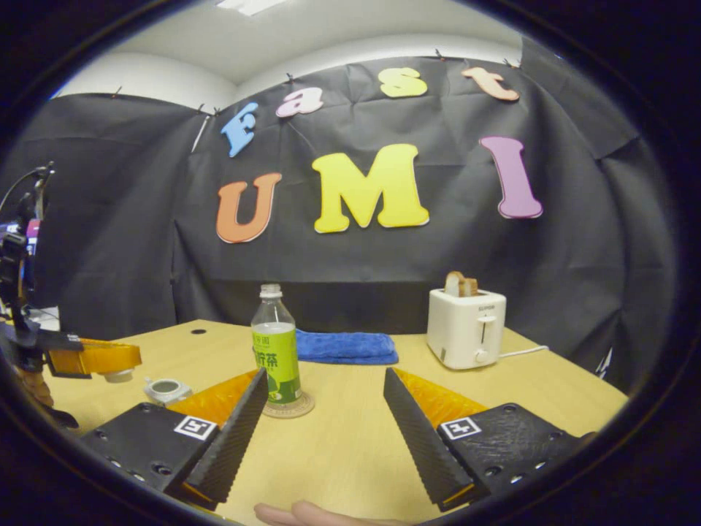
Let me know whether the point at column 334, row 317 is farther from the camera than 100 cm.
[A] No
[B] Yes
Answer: [A] No
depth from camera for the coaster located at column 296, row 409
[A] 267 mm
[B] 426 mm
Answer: [A] 267 mm
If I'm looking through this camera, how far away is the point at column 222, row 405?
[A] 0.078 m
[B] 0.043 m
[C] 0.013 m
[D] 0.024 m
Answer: [A] 0.078 m
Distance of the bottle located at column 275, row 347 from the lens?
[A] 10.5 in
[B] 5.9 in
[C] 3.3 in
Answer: [A] 10.5 in
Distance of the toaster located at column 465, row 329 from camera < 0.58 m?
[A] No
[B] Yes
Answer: [B] Yes
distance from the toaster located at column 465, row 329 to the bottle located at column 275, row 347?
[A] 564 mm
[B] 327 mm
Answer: [B] 327 mm
